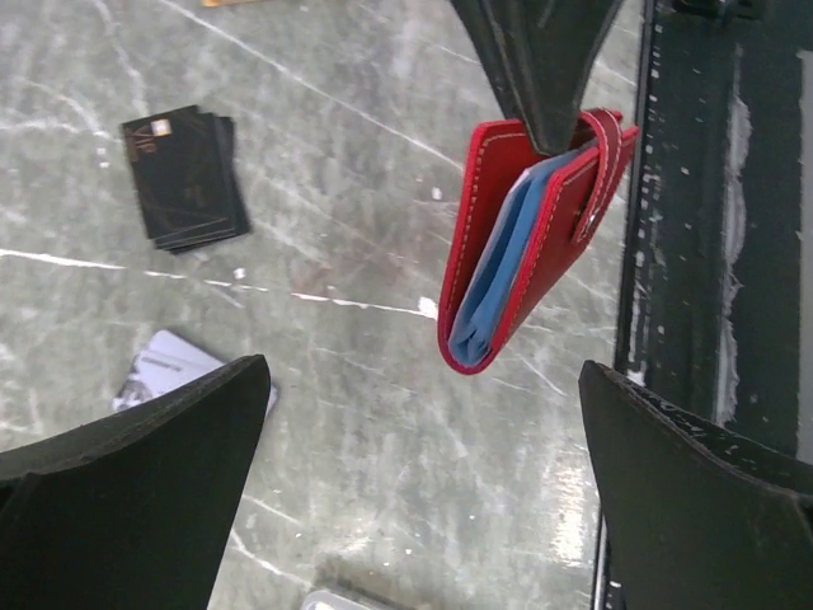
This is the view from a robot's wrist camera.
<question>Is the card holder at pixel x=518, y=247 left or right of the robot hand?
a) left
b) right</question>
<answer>b) right</answer>
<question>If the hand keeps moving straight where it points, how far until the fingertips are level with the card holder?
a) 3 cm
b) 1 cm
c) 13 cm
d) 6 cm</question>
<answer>a) 3 cm</answer>
